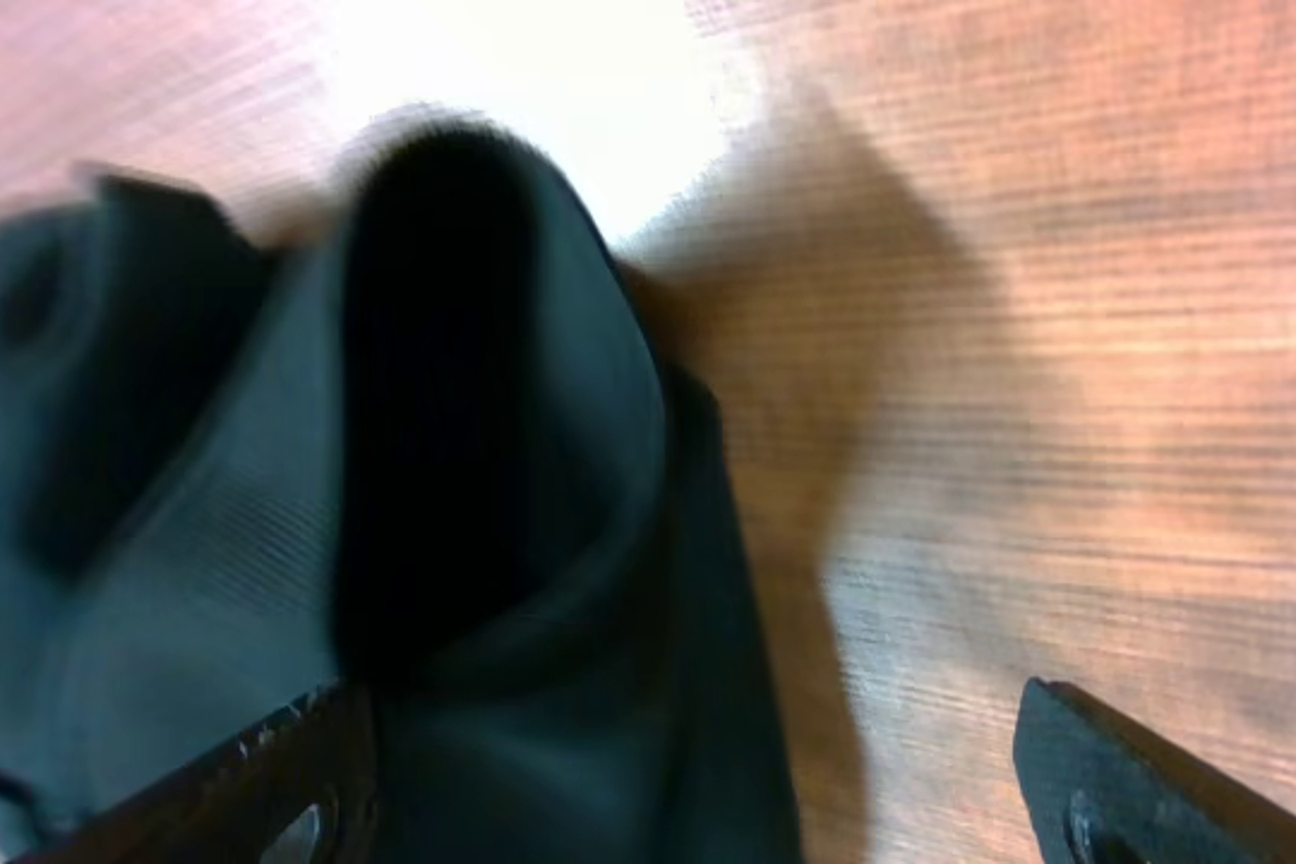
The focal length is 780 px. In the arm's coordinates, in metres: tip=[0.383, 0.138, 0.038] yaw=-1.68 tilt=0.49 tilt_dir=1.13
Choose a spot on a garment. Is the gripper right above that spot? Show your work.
Garment: pixel (342, 457)
Where the gripper would land: (842, 561)
Offset right in the image ~ -0.051 m
Offset up in the image ~ 0.029 m
Image right, in the arm's axes = (cos(yaw), sin(yaw)) = (cos(-1.68), sin(-1.68)) = (-0.109, -0.994)
Image up, in the arm's axes = (-sin(yaw), cos(yaw)) = (0.994, -0.109)
Move = offset right * image right + offset up * image up = -0.051 * (-0.109, -0.994) + 0.029 * (0.994, -0.109) = (0.034, 0.048) m
New position = tip + move = (0.383, 0.138) + (0.034, 0.048) = (0.417, 0.186) m
Length of the move = sqrt(0.034**2 + 0.048**2) = 0.059 m
Lined up (within 0.02 m)? 0.059 >= 0.02, so no
